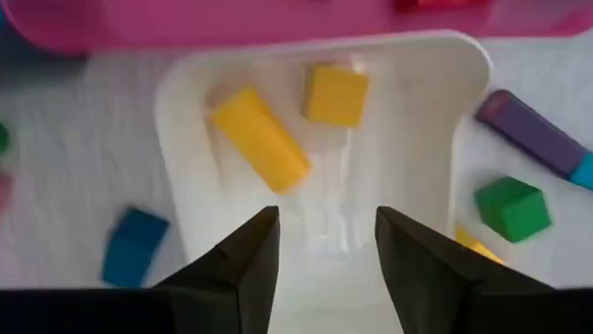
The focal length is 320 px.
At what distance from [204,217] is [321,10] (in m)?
0.155

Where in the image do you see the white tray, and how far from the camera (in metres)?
(417, 77), 0.201 metres

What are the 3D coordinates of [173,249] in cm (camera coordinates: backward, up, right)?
(-22.9, -5.9, -8.8)

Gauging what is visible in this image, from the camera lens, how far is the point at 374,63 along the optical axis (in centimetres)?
19.7

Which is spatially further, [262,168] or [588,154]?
[588,154]

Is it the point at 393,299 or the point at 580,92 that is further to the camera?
the point at 580,92

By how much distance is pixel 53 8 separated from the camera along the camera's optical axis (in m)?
0.140

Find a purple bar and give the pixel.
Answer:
(529, 131)

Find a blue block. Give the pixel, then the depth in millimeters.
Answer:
[133,246], 204 millimeters

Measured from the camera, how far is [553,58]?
0.207 meters

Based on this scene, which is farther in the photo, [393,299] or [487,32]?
[487,32]

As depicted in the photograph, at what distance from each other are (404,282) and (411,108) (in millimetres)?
149

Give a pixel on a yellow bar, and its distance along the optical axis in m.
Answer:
(260, 138), 0.180 m

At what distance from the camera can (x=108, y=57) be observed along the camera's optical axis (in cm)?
19.0

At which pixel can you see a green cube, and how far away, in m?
(513, 208), 0.204 m

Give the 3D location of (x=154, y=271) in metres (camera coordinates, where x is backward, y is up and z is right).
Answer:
(-0.233, -0.077, -0.105)

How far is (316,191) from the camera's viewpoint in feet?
0.722

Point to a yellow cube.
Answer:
(336,94)

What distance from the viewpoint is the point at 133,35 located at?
5.17 inches

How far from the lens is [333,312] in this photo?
242 mm

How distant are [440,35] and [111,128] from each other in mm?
194

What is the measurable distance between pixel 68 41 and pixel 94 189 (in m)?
0.117

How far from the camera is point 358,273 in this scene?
0.240m
